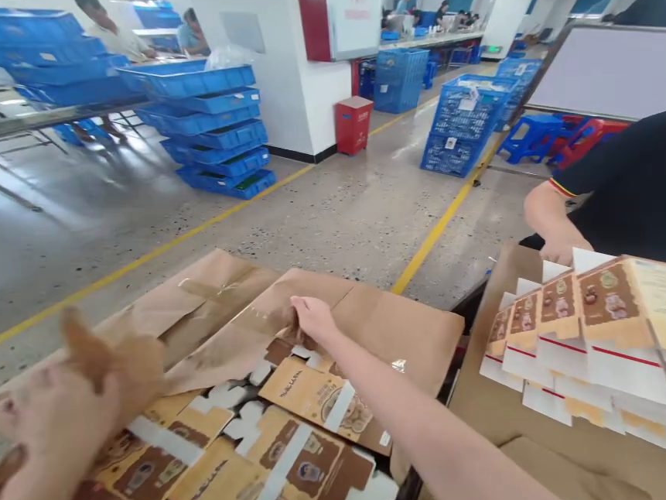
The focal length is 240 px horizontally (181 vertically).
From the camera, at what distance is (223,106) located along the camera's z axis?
4.671 feet

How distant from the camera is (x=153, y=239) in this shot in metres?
1.752

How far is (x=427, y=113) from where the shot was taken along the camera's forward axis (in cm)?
379.1

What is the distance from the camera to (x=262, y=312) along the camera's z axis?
1.468 feet

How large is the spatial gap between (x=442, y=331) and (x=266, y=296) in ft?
1.126

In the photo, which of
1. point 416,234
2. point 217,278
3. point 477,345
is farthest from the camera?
point 416,234

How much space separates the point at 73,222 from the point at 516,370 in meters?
2.795

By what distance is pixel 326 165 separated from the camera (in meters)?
2.228

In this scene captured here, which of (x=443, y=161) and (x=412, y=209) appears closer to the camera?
(x=412, y=209)

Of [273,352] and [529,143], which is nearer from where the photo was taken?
[273,352]

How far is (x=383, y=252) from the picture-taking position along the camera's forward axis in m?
1.511

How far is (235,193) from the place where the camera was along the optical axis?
1.910 m

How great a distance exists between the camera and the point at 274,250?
157.4cm

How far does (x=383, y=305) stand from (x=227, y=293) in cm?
43.4

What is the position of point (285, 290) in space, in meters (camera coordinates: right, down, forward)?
(-0.090, 0.105, 0.481)

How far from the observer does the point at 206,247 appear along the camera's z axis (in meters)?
1.697

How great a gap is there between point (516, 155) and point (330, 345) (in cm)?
316.4

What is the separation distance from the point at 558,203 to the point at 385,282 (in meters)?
0.935

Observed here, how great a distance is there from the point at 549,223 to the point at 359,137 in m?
2.192

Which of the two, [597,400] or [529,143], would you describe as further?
[529,143]

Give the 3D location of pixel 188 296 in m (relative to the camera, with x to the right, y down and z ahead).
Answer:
(-0.379, 0.167, 0.686)

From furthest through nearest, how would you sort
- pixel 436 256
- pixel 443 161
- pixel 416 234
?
pixel 443 161
pixel 416 234
pixel 436 256

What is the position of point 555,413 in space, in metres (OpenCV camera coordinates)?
(0.349, 0.339, 0.321)
